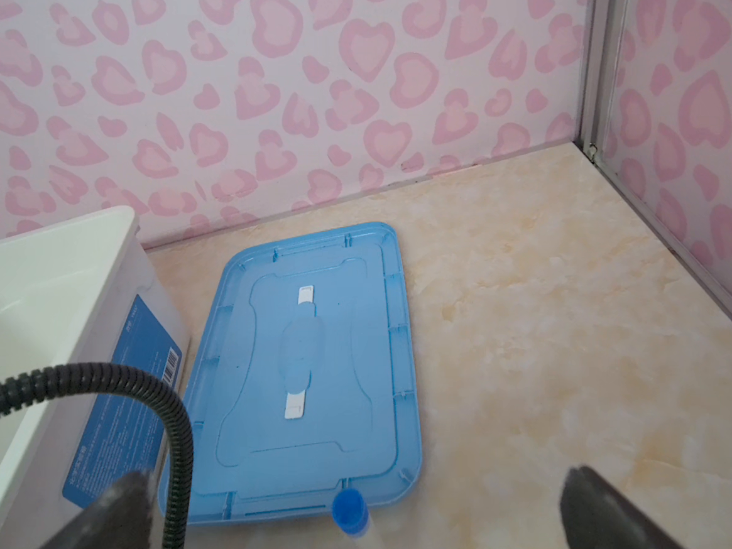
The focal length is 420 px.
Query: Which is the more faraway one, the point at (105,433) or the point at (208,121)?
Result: the point at (208,121)
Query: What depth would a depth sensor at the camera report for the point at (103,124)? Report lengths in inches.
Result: around 22.9 inches
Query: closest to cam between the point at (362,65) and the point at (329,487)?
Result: the point at (329,487)
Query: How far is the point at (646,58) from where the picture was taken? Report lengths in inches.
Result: around 19.9 inches
